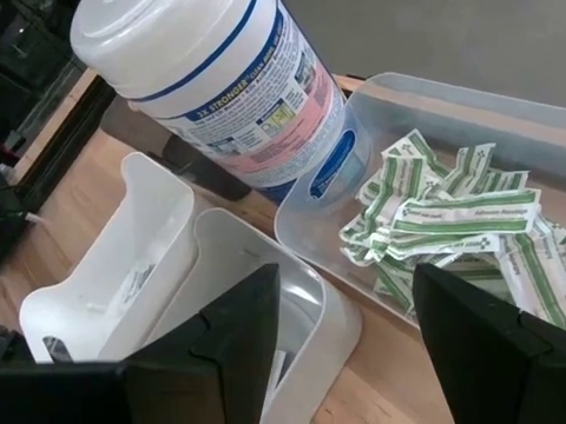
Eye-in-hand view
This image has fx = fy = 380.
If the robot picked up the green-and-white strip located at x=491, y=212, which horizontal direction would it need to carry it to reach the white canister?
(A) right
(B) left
B
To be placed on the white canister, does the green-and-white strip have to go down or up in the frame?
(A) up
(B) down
A
